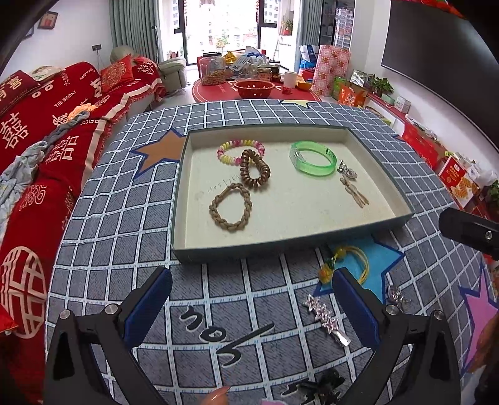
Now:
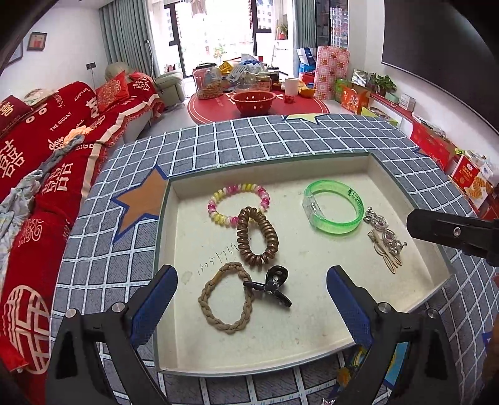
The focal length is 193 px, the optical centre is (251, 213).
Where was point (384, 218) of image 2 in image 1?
[354, 171]
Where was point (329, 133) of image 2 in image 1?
[317, 115]
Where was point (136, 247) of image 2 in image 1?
[155, 180]
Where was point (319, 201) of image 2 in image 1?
[302, 153]
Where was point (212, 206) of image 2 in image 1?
[221, 151]
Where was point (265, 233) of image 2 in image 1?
[260, 167]
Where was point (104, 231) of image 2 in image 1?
[125, 173]
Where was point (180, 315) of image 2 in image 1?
[191, 221]
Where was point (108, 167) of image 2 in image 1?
[124, 130]
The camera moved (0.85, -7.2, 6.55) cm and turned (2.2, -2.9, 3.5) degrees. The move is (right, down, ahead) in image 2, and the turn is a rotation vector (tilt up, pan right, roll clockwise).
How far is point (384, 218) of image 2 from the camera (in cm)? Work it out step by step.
Same point in image 1: (354, 171)
Lens distortion: too large to triangulate
Estimated depth: about 20.2 cm
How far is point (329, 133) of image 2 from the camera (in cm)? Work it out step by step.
Same point in image 1: (317, 115)
Lens distortion: too large to triangulate
Estimated depth: about 34.8 cm
